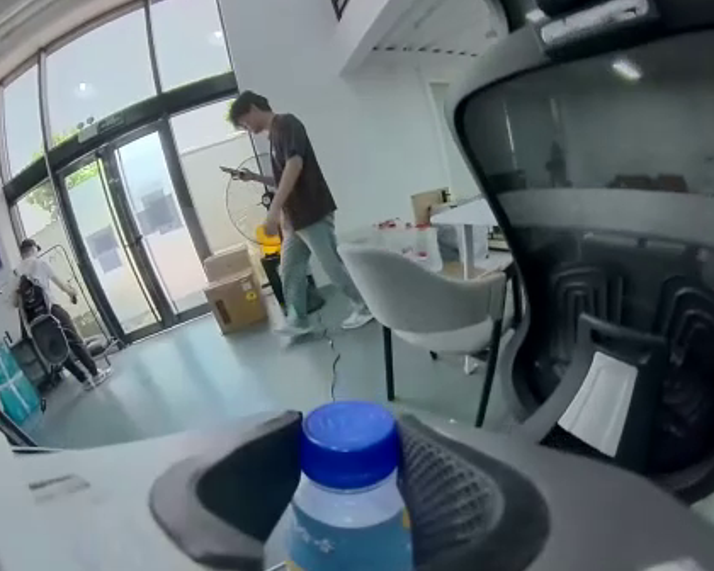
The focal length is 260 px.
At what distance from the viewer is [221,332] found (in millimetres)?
2312

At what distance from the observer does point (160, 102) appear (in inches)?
85.92

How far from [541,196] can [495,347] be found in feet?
1.545

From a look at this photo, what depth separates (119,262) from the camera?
2.453m

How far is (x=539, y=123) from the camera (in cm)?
23.4

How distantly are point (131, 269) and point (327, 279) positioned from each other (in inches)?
95.40

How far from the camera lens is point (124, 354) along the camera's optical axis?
2.415 m

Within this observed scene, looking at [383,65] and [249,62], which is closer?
[249,62]

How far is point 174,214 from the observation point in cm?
260.7

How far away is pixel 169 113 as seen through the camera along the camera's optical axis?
89.00 inches

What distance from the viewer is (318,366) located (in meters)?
1.508

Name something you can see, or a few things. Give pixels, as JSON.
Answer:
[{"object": "bottle", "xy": [349, 536]}]

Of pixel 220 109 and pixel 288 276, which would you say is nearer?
pixel 288 276

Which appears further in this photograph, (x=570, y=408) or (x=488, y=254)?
(x=488, y=254)

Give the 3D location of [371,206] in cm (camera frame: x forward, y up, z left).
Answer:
(305.9, 96.4, -17.8)

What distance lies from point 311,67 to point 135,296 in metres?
3.508

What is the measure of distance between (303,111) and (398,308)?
9.496ft

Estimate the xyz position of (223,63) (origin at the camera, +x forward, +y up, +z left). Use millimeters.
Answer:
(2328, 2694, 1591)
